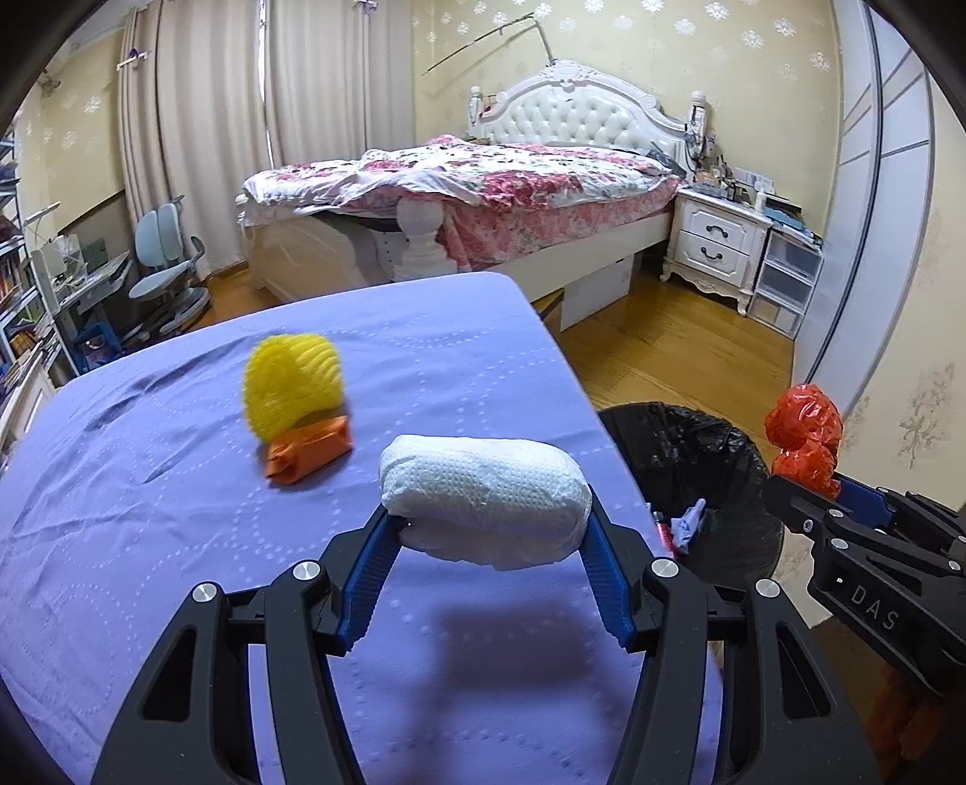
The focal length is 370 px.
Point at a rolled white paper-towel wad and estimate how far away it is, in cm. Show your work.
Position in the image: (486, 499)
Edges: (381, 499), (591, 508)
Span in the image = sqrt((591 - 381)**2 + (508 - 499)**2) = 210 px
Actual span ~ 5.7 cm
Distance = focal length * actual span / span in the image = 370 * 5.7 / 210 = 10.0 cm
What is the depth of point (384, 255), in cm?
87.3
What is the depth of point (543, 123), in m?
2.045
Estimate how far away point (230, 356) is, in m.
0.295
